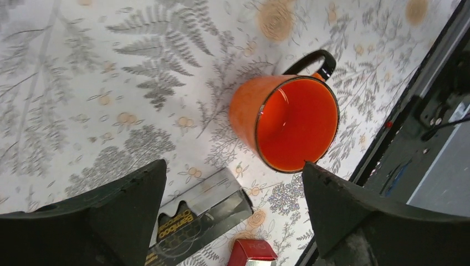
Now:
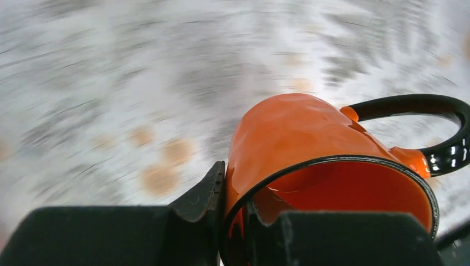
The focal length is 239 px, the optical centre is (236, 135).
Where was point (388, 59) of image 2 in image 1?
[202, 65]
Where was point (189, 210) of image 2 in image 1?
on the gripper
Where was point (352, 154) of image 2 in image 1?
moved
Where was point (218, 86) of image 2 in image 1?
[48, 148]
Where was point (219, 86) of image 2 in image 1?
[50, 147]
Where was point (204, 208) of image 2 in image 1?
on the gripper
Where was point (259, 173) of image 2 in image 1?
moved
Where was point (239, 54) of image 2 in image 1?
[53, 112]
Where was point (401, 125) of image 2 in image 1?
hidden
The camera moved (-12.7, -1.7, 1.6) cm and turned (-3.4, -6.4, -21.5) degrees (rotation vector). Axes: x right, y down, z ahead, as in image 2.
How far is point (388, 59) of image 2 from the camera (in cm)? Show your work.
In image 1: (202, 65)
Lens distortion: small
With the camera's turn undone = (202, 65) rotated by (3.4, 6.4, 21.5) degrees = (259, 47)
Disparity in x = 259 - 388 = -129 px
Pixels from centre = 259 - 236 = 23 px
Depth = (focal length * move right - pixels from centre * move ahead) / disparity = (239 * (-12.7) - 23 * 1.6) / (-129) = (-3035.3 - 36.8) / (-129) = -3072.1 / (-129) = 23.8 cm
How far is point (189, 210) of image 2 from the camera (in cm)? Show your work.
In image 1: it moves with the camera, so can't triangulate
Depth ≈ 7.3 cm
